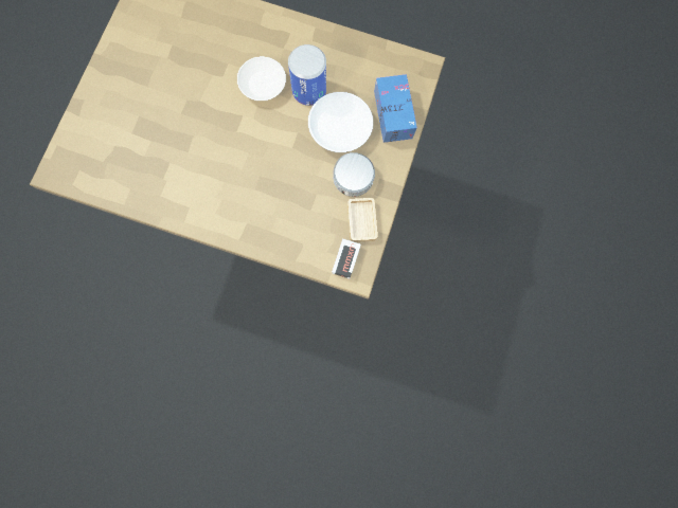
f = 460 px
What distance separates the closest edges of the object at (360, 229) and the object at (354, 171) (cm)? 1
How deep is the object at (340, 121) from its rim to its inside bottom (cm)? 2
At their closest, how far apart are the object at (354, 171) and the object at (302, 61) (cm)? 14
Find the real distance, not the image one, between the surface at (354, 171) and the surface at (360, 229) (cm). 12
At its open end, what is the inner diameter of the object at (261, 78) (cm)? 10
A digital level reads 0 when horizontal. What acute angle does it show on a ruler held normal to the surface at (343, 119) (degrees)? 90
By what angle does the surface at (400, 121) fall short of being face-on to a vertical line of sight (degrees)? 0
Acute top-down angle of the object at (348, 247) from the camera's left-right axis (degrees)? 72
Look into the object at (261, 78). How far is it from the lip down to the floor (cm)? 2
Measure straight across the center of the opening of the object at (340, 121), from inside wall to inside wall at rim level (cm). 13
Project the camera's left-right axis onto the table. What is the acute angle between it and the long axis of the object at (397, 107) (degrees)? 81
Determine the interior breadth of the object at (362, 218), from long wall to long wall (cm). 4
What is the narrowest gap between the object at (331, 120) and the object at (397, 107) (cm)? 2
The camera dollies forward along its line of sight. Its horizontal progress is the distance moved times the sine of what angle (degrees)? 11
